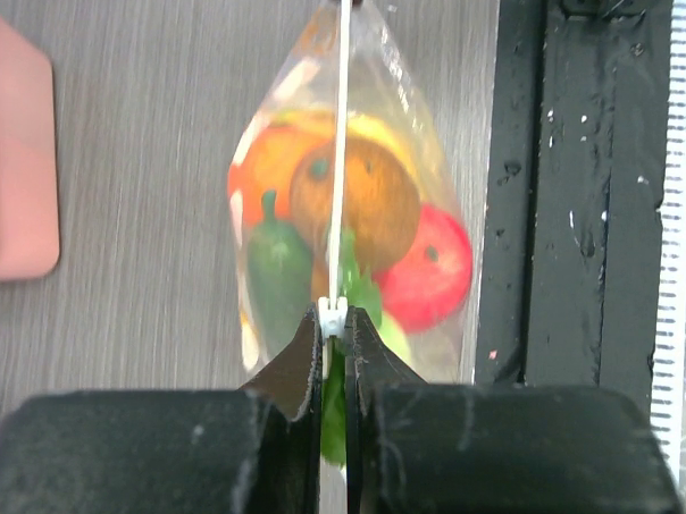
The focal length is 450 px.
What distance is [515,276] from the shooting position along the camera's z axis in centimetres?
39.2

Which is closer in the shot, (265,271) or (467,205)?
(265,271)

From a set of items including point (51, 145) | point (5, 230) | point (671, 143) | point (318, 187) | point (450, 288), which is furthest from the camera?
point (51, 145)

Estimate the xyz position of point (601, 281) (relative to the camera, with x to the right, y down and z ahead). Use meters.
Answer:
(0.218, 0.021, 0.371)

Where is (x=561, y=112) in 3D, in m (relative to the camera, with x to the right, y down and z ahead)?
(0.191, -0.126, 0.385)

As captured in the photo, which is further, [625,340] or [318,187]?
[625,340]

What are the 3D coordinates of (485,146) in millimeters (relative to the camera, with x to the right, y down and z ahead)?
(125, -97, 390)

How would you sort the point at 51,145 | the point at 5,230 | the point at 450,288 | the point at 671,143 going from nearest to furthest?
1. the point at 450,288
2. the point at 5,230
3. the point at 671,143
4. the point at 51,145

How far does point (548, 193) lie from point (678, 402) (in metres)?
0.201

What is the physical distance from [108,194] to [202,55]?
0.517ft

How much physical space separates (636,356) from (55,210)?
1.724 feet

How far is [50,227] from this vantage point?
1.320 feet

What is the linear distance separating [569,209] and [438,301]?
220 millimetres

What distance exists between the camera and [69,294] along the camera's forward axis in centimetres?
41.2

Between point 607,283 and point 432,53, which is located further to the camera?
point 432,53

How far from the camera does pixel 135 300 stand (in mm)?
406

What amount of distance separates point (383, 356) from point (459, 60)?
1.215 feet

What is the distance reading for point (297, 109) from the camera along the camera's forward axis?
0.677ft

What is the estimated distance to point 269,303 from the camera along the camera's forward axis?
0.674ft

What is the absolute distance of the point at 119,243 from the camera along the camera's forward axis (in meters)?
0.411

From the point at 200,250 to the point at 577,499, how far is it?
0.402 meters

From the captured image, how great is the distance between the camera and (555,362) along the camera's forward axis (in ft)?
1.211

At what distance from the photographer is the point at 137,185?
414mm
